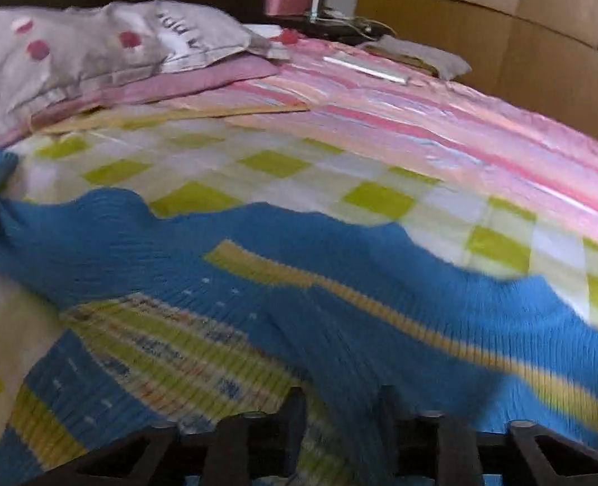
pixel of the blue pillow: not visible
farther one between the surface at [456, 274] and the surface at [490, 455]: surface at [456, 274]
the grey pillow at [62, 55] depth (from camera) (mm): 469
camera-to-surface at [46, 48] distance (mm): 450
